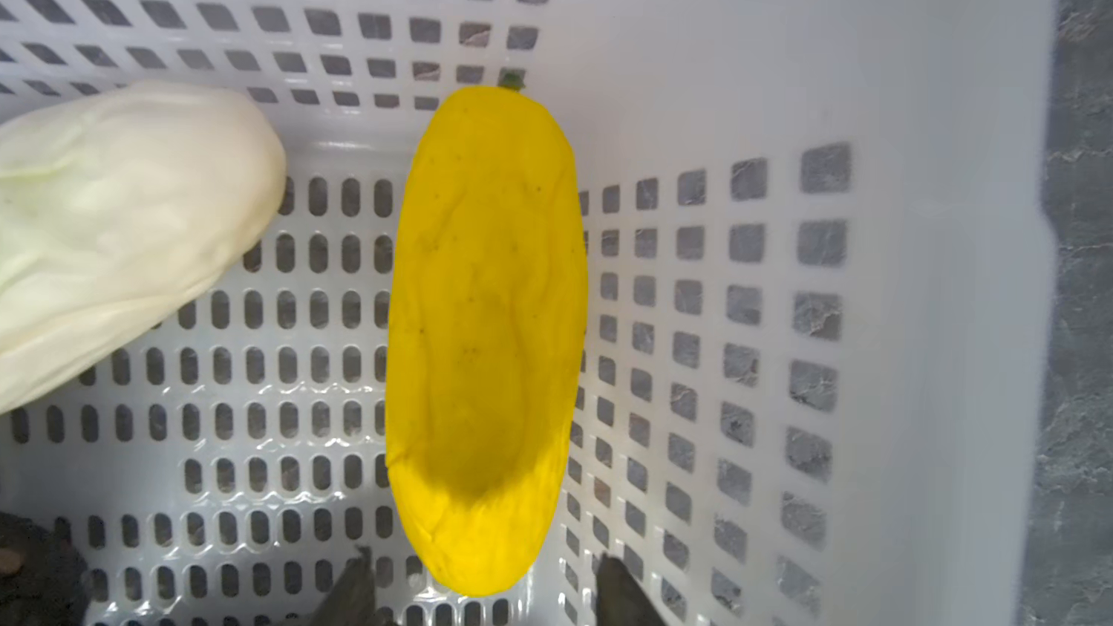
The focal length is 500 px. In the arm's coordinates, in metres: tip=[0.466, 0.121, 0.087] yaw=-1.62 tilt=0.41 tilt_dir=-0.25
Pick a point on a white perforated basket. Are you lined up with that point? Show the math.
White perforated basket: pixel (767, 27)
Spot straight below the gripper: (470, 528)
Gap right in the picture ≈ 0.042 m
Gap up in the picture ≈ 0.089 m
Picture right, in the arm's axes = (cos(yaw), sin(yaw)) = (cos(-1.62), sin(-1.62)) = (-0.049, -0.999)
Picture up, in the arm's axes = (-sin(yaw), cos(yaw)) = (0.999, -0.049)
Move = gap right × picture right + gap up × picture up = 0.042 × (-0.049, -0.999) + 0.089 × (0.999, -0.049) = (0.087, -0.046) m
Target = tip + move = (0.466, 0.121) + (0.087, -0.046) = (0.553, 0.075) m
Distance to move = √(0.087² + (-0.046)²) = 0.098 m
Lined up (within 0.02 m)? 0.098 ≥ 0.02, so no
